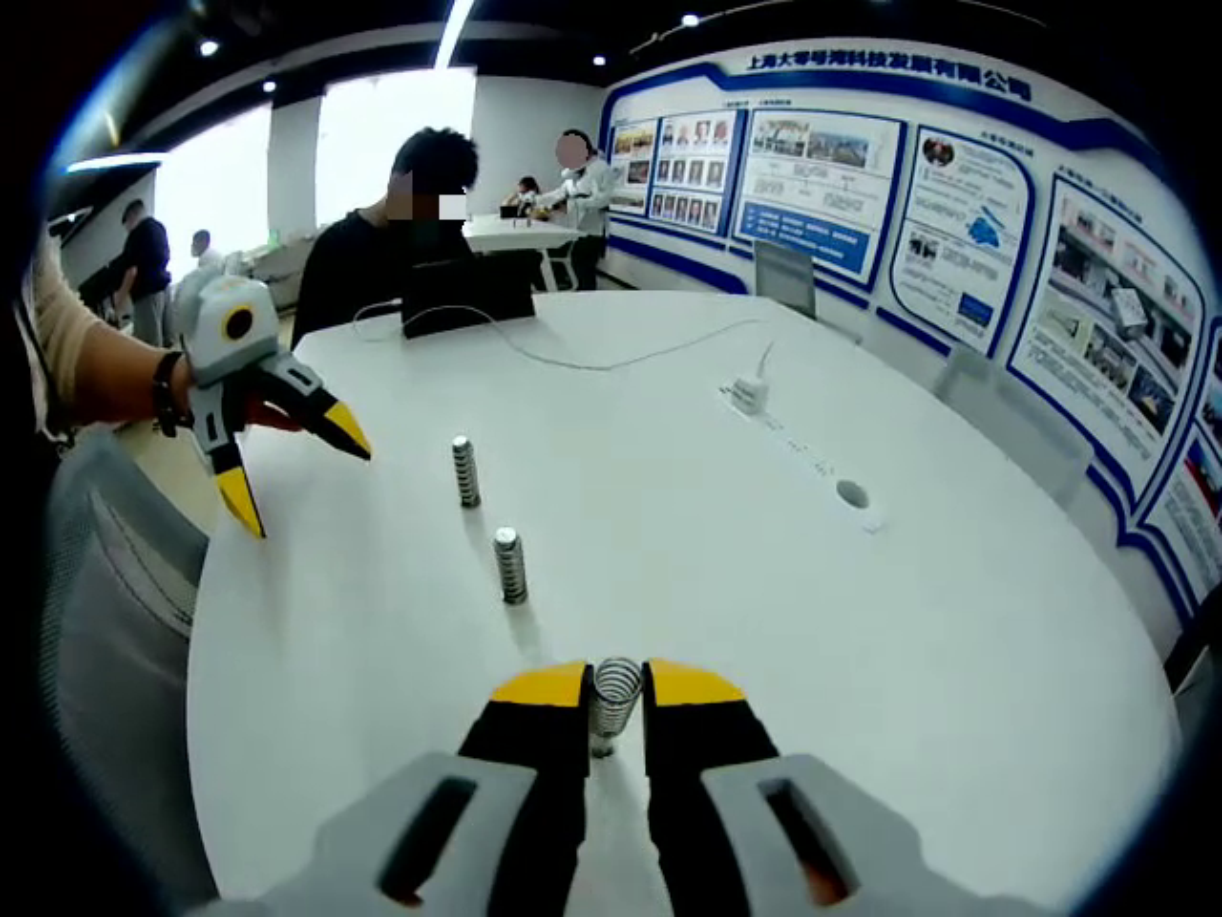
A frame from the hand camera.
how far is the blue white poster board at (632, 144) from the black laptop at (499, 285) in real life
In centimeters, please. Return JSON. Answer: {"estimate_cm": 379.2}
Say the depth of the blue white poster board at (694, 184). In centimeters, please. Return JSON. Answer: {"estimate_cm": 252.9}
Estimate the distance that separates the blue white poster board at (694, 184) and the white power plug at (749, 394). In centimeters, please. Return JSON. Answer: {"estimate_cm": 305.2}
